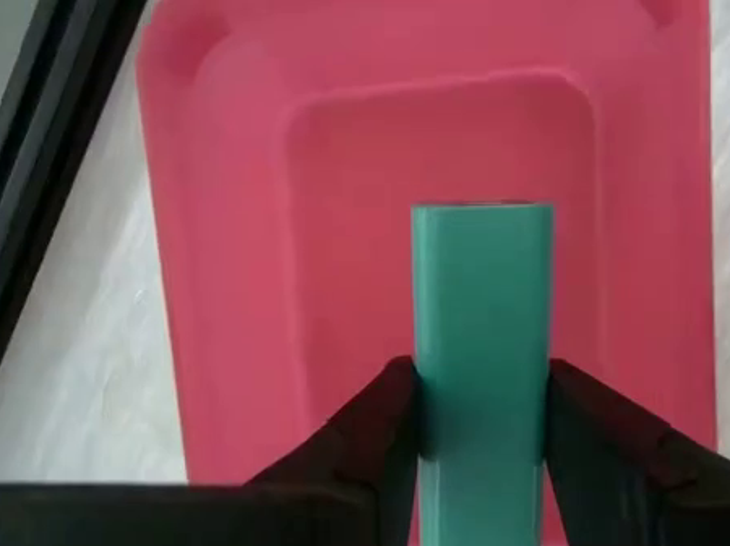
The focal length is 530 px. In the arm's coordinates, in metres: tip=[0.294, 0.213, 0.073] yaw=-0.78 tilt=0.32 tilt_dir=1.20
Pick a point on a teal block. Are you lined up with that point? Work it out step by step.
Teal block: pixel (482, 357)
Spot straight below the gripper: (463, 388)
Gap right in the image ≈ 0.004 m
Gap up in the image ≈ 0.010 m
Image right, in the arm's axes = (cos(yaw), sin(yaw)) = (cos(-0.78), sin(-0.78)) = (0.711, -0.703)
Image up, in the arm's axes = (-sin(yaw), cos(yaw)) = (0.703, 0.711)
Move = gap right · image right + gap up · image up = 0.004 · (0.711, -0.703) + 0.010 · (0.703, 0.711) = (0.010, 0.004) m
Goal = tip + move = (0.294, 0.213) + (0.010, 0.004) = (0.304, 0.217) m
Distance to move = √(0.010² + 0.004²) = 0.011 m
Lined up (within 0.02 m)? 0.011 < 0.02, so yes
